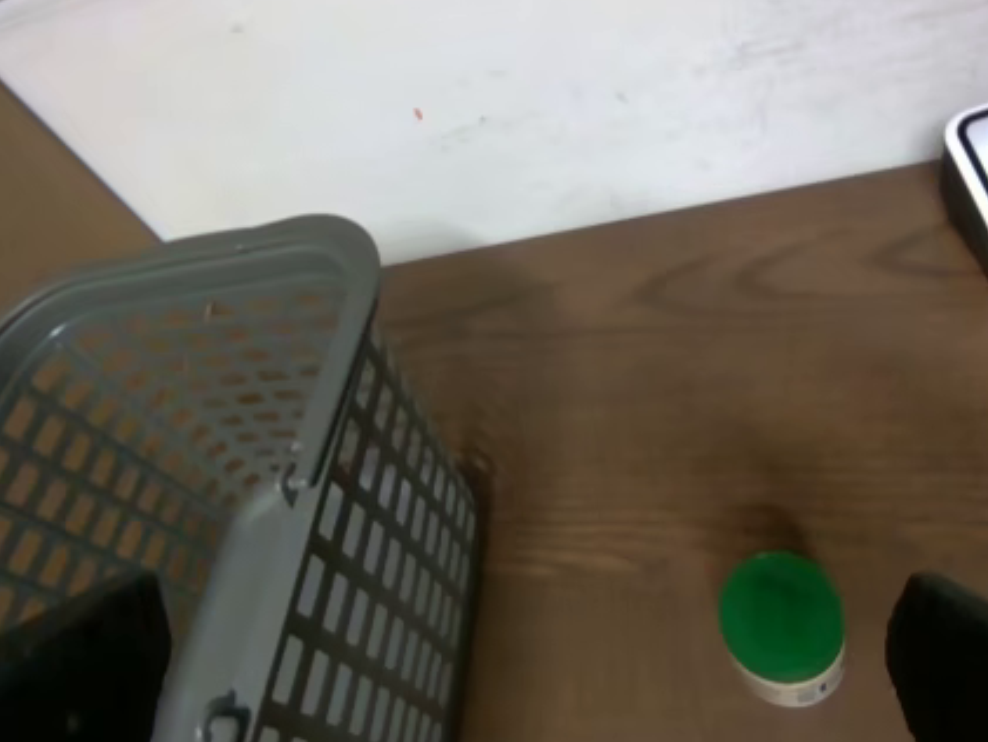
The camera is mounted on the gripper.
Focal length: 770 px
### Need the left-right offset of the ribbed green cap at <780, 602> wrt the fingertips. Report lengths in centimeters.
14 centimeters right

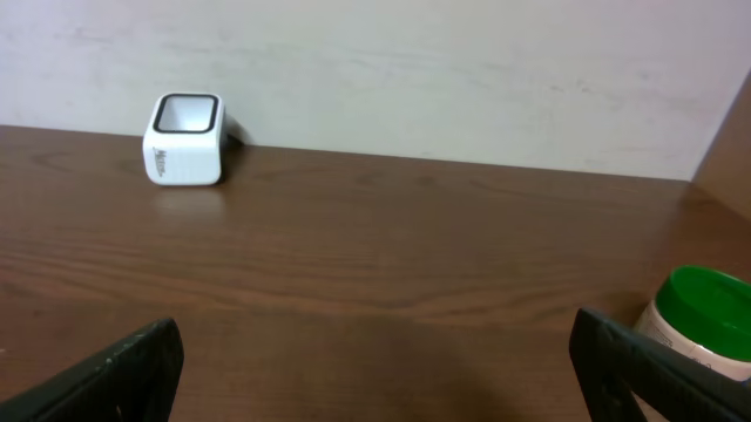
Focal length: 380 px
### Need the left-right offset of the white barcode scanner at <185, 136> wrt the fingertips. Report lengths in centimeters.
22 centimeters left

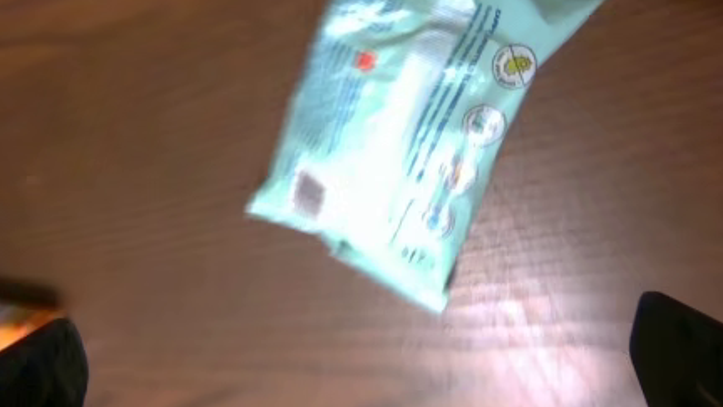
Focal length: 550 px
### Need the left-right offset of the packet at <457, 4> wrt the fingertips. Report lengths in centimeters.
3 centimeters right

